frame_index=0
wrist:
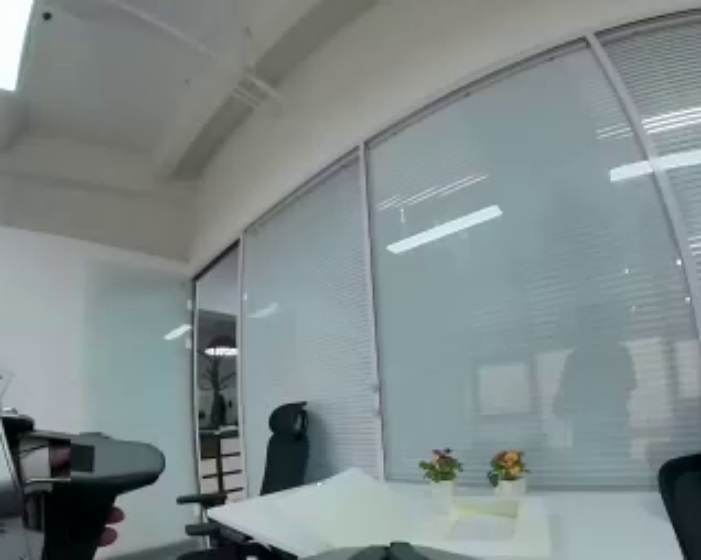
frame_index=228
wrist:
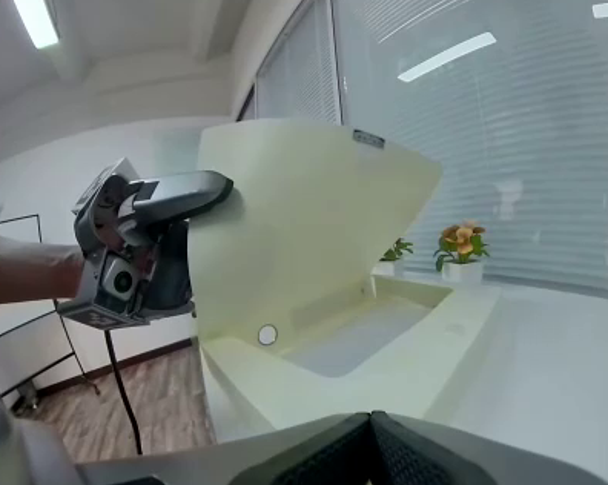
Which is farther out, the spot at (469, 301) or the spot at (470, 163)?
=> spot at (470, 163)
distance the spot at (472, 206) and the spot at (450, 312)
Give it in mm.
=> 424
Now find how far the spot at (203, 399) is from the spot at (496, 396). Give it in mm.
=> 1921
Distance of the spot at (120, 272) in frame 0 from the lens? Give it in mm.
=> 2612
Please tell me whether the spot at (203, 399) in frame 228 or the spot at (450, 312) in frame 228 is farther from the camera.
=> spot at (203, 399) in frame 228
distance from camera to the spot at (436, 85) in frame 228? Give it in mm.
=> 538
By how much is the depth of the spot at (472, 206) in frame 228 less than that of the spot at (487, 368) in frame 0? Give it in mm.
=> 489
